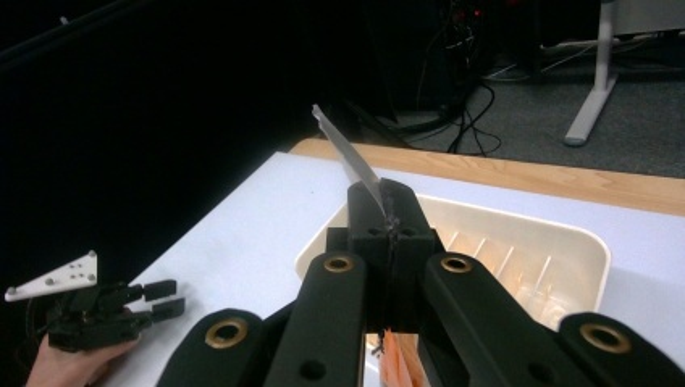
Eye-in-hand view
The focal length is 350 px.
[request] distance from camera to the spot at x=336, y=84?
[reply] Approximately 163.3 cm.
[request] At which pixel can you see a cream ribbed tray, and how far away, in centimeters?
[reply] x=582, y=242, 26.0 cm
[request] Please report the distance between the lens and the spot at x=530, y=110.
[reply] Roughly 157.1 cm.
